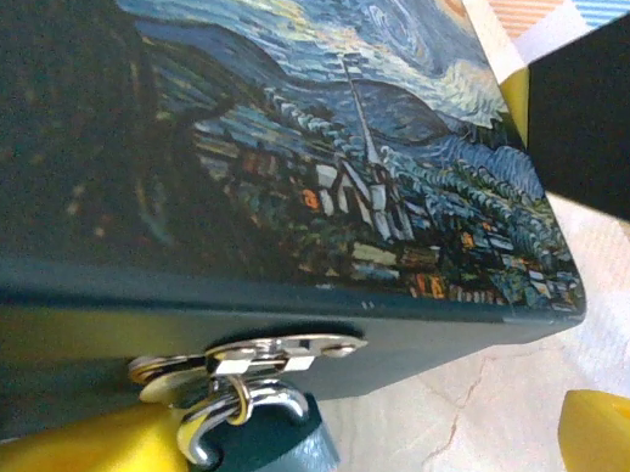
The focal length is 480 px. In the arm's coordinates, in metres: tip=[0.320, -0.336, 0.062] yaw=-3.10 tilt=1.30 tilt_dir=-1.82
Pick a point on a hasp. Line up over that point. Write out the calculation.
Hasp: pixel (252, 357)
Where the gripper would land: (256, 465)
Gap right in the image ~ -0.036 m
Gap up in the image ~ -0.003 m
Image right, in the arm's axes = (cos(yaw), sin(yaw)) = (cos(-3.10), sin(-3.10)) = (-0.999, -0.042)
Image up, in the arm's axes = (-sin(yaw), cos(yaw)) = (0.042, -0.999)
Move = gap right * image right + gap up * image up = -0.036 * (-0.999, -0.042) + (-0.003) * (0.042, -0.999) = (0.036, 0.005) m
New position = tip + move = (0.320, -0.336) + (0.036, 0.005) = (0.356, -0.331) m
Distance to move = sqrt(0.036**2 + 0.005**2) = 0.036 m
Lined up already (within 0.02 m)? 0.036 >= 0.02, so no
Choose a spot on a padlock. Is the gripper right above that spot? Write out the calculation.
Padlock: pixel (258, 448)
Where the gripper would land: (256, 465)
Gap right in the image ~ -0.022 m
Gap up in the image ~ -0.009 m (as if seen from straight overhead; perspective puts the point's pixel above the landing spot)
Image right, in the arm's axes = (cos(yaw), sin(yaw)) = (cos(-3.10), sin(-3.10)) = (-0.999, -0.042)
Image up, in the arm's axes = (-sin(yaw), cos(yaw)) = (0.042, -0.999)
Move = gap right * image right + gap up * image up = -0.022 * (-0.999, -0.042) + (-0.009) * (0.042, -0.999) = (0.022, 0.010) m
New position = tip + move = (0.320, -0.336) + (0.022, 0.010) = (0.342, -0.326) m
Distance to move = sqrt(0.022**2 + 0.010**2) = 0.024 m
Lined up (within 0.02 m)? 0.024 >= 0.02, so no
